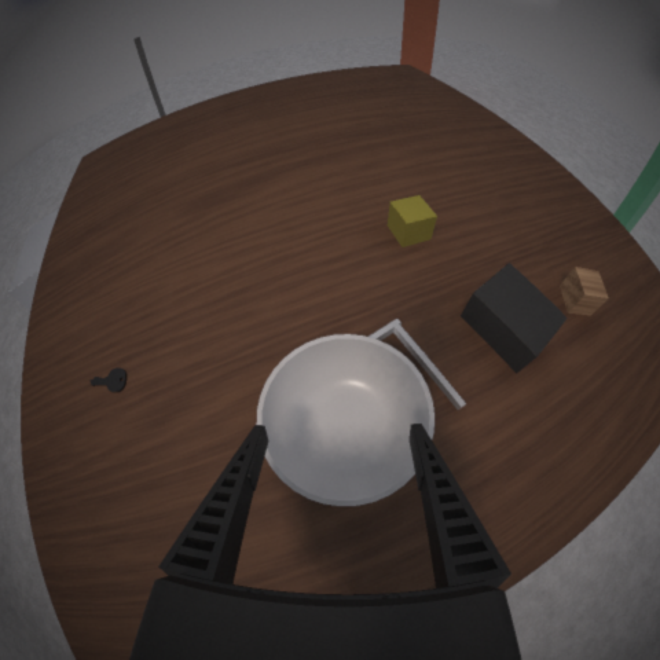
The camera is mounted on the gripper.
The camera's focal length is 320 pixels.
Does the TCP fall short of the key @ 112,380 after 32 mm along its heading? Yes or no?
yes
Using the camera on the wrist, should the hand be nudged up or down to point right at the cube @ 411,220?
Move the hand up.
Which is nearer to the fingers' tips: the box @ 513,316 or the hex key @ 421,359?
Looks like the hex key.
